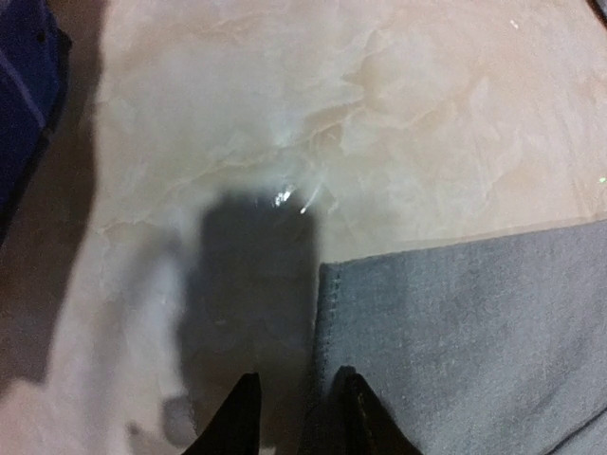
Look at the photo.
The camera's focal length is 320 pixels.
[request] Please compute the straight-line distance between the surface at column 151, row 12 and the surface at column 505, row 297. Round it. Spell it out.
[reply] Seventeen centimetres
[request] The surface at column 505, row 297 closer than 5 centimetres to the lens?
[reply] No
[request] how far is it the surface at column 199, row 410 to the surface at column 420, row 331
Round it. Spell it out.
[reply] Eight centimetres
[request] How far back from the lens is the surface at column 529, row 237? Round it. Spell it out.
[reply] Eleven centimetres
[request] What is the true 3D distance from the surface at column 529, row 237 to the surface at column 169, row 259? Round it. Spell it out.
[reply] Thirteen centimetres
